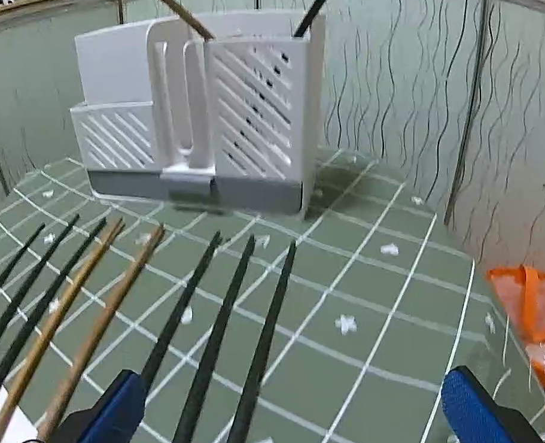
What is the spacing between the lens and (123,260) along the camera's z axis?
0.956 feet

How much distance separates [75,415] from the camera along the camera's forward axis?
7.6 cm

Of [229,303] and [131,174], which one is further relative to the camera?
[131,174]

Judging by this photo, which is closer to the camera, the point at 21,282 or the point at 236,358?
the point at 236,358

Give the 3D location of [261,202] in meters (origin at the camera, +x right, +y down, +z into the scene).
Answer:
(-0.010, -0.017, 0.334)

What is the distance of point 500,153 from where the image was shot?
57.1 centimetres

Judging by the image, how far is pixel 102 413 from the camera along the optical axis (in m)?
0.078

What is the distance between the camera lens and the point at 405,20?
1.856 ft

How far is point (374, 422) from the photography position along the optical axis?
0.169 m

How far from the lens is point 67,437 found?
67 mm

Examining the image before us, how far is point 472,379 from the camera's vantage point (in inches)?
3.49

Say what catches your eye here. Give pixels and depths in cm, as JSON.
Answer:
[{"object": "white slotted utensil holder", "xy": [204, 118], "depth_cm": 30.4}, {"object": "green checked mat", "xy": [355, 310], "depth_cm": 24.1}]

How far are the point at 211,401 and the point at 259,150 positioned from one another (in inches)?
7.95

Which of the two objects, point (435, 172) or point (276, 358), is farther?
point (435, 172)

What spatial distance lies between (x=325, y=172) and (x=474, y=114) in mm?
358

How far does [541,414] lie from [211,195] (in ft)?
1.101

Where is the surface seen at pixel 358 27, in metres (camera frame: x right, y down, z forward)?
(0.156, -0.375, 0.618)

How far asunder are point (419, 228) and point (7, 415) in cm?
36.6
